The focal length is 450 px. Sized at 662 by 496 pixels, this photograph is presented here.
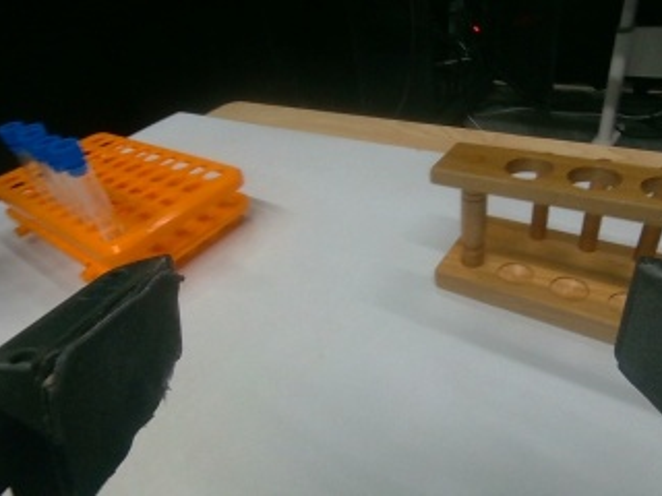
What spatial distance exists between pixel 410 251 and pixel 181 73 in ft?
4.14

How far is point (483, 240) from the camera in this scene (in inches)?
10.18

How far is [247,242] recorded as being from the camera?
36.4cm

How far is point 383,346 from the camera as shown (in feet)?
0.84

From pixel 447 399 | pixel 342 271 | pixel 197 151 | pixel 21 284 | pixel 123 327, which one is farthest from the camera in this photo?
pixel 197 151

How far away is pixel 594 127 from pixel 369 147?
1.59 meters

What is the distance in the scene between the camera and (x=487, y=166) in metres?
0.22

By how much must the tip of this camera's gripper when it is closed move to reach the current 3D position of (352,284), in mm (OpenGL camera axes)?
(1, -18, -189)

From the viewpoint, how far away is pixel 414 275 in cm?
29.5

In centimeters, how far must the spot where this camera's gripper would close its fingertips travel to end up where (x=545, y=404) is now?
14.6

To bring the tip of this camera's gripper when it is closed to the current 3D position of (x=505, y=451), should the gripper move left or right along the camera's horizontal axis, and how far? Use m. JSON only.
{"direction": "right", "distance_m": 0.063}

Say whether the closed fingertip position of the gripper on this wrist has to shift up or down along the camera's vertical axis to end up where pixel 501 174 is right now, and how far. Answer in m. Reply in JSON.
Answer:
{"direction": "up", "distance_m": 0.042}

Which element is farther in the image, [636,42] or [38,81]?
[636,42]

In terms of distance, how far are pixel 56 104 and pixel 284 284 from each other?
3.339ft

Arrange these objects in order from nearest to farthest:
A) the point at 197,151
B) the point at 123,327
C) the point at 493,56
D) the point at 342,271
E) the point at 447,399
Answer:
the point at 123,327 → the point at 447,399 → the point at 342,271 → the point at 197,151 → the point at 493,56

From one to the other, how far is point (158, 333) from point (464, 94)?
200.3cm

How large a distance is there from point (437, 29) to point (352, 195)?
1.51 m

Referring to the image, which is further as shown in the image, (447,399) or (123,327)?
(447,399)

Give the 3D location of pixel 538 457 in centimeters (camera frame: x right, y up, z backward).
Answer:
(9.0, -9.1, -19.0)

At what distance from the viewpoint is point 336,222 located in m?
0.36

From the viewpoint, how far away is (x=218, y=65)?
147.3 centimetres

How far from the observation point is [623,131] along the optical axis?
1.57 meters

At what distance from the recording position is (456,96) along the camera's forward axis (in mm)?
1822

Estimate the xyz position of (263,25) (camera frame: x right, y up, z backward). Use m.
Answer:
(-0.233, 0.777, -1.576)

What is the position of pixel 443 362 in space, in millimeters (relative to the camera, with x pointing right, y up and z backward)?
(60, -61, -238)

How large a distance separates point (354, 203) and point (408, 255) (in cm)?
8.6
